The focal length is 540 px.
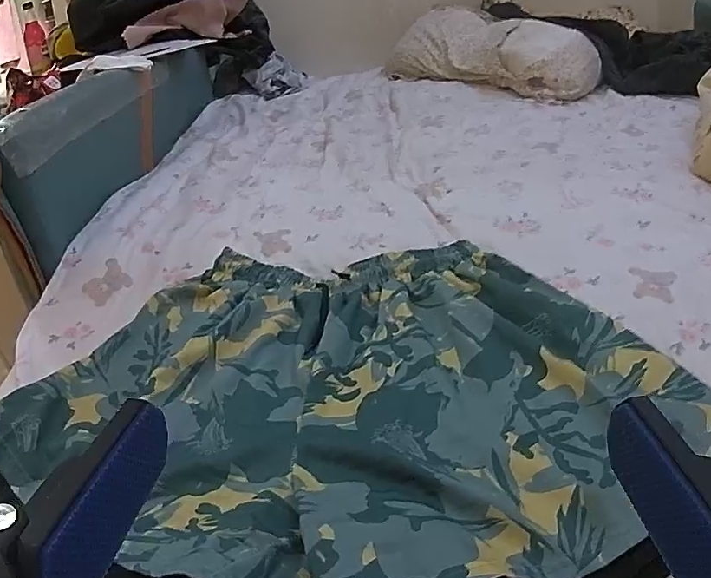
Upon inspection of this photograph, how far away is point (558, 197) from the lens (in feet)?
2.072

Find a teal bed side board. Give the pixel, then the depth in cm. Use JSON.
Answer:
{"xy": [88, 143], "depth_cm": 67.0}

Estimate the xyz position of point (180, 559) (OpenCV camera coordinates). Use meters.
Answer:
(-0.099, 0.151, 0.261)

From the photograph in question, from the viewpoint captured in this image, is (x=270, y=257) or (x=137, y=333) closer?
(x=137, y=333)

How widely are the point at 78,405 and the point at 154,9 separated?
37.47 inches

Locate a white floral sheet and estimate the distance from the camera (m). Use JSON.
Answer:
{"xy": [496, 204], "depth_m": 0.639}

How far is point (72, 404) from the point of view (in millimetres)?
420

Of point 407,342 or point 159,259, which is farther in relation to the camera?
point 159,259

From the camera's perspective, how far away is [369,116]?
1052 mm

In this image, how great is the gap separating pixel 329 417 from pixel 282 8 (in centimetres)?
141.7

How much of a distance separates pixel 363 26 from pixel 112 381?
1.360 m

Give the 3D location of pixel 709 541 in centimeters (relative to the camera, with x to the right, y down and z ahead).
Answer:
(5.4, 4.1, 6.3)

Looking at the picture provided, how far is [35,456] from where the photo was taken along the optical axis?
0.360 m

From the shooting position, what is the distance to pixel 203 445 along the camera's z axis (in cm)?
37.1

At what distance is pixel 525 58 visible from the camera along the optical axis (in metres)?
1.064

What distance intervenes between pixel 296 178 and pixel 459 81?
652mm

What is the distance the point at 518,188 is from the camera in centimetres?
66.8

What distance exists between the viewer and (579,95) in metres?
1.033
